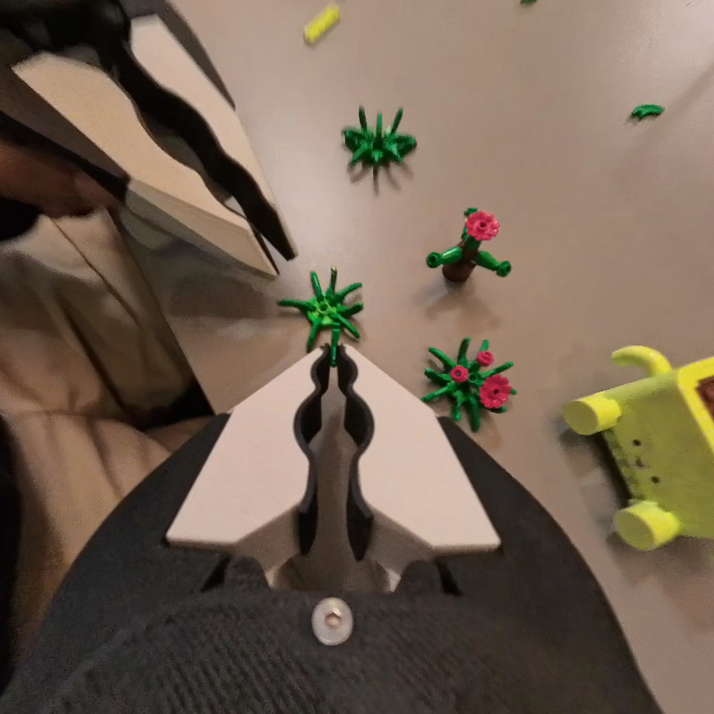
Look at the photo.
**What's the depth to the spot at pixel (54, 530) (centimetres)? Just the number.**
17.6

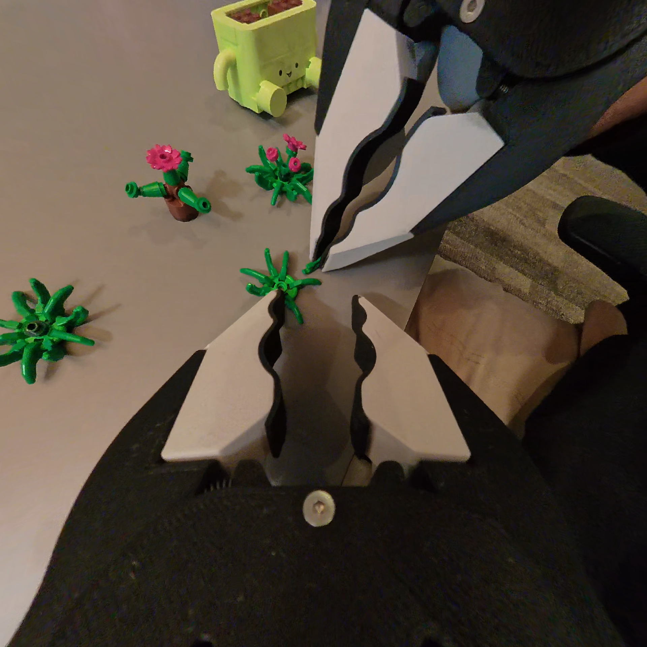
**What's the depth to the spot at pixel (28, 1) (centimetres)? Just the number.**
18.5

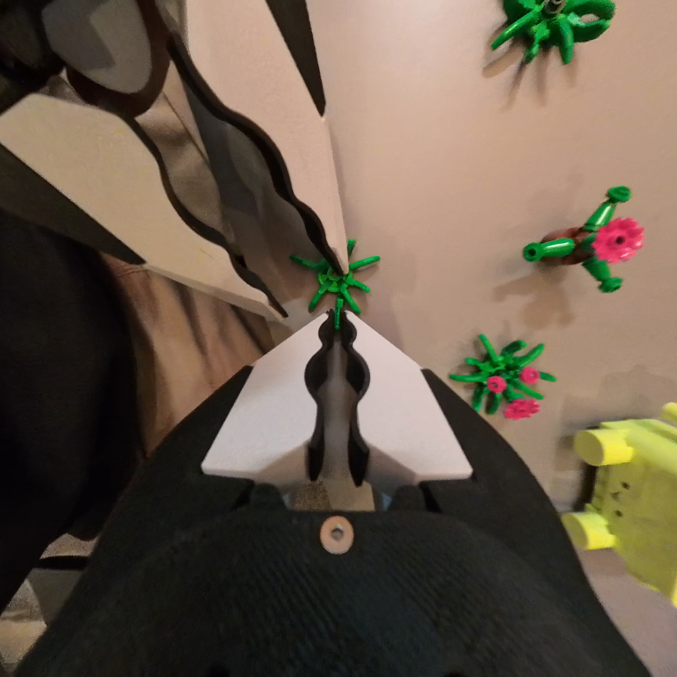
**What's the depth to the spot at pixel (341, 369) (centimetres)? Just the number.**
16.3

